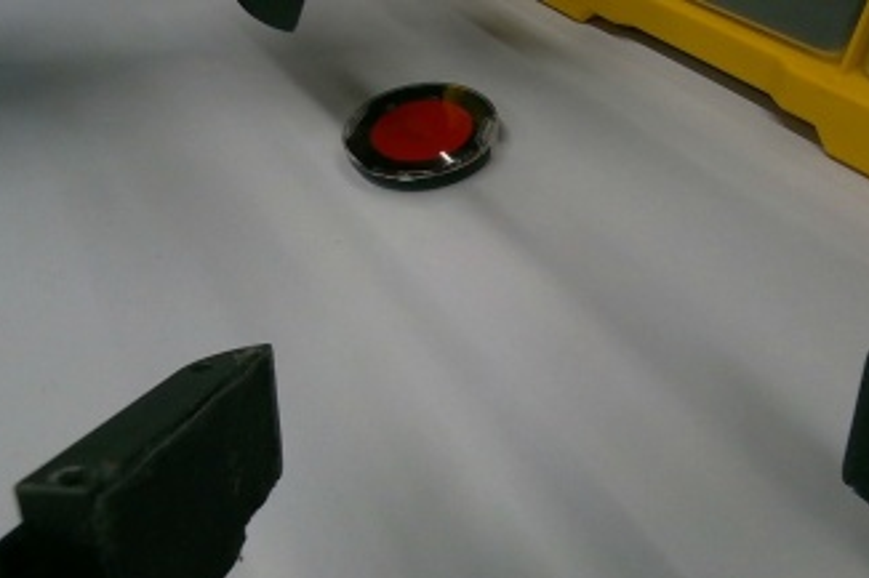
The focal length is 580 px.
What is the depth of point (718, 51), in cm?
24.1
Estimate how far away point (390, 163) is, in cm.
21.7
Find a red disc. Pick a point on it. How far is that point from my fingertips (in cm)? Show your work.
Where the fingertips would meet: pixel (548, 353), depth ~ 11.2 cm
Red disc: pixel (422, 129), depth ~ 22.8 cm
Forward = object depth - fingertip depth = 22.8 - 11.2 = 11.6 cm
Right of the fingertips ~ -4.0 cm
Down from the fingertips ~ -8.1 cm
Straight-line distance = sqrt(forward**2 + right**2 + down**2) = sqrt(11.6**2 + (-4.0)**2 + (-8.1)**2) = 14.7 cm
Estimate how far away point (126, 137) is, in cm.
25.3
